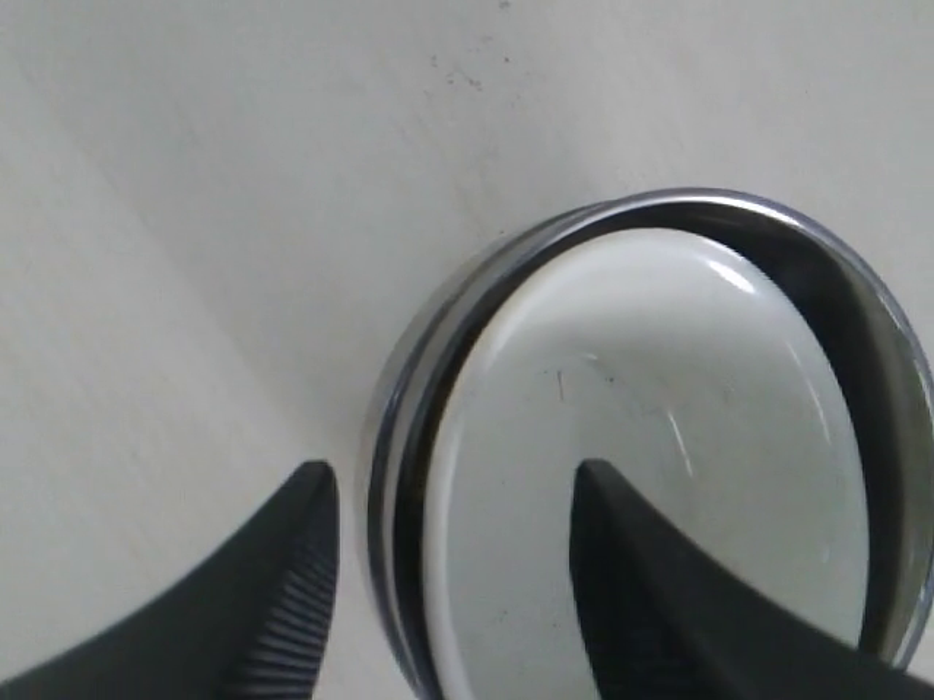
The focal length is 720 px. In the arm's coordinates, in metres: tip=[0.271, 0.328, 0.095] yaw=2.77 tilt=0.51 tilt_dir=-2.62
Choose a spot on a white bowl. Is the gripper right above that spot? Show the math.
White bowl: at (657, 438)
Where the gripper would land: (444, 500)
Error right in the picture ≈ 0.084 m
Error up in the picture ≈ 0.002 m
Picture right, in the arm's axes = (cos(yaw), sin(yaw)) = (cos(2.77), sin(2.77)) = (-0.932, 0.363)
Picture up, in the arm's axes = (-sin(yaw), cos(yaw)) = (-0.363, -0.932)
Move = error right · picture right + error up · picture up = 0.084 · (-0.932, 0.363) + 0.002 · (-0.363, -0.932) = (-0.079, 0.029) m
Goal = tip + move = (0.271, 0.328) + (-0.079, 0.029) = (0.192, 0.357) m
Distance to move = √((-0.079)² + 0.029²) = 0.084 m
Lined up (within 0.02 m)? 0.084 ≥ 0.02, so no
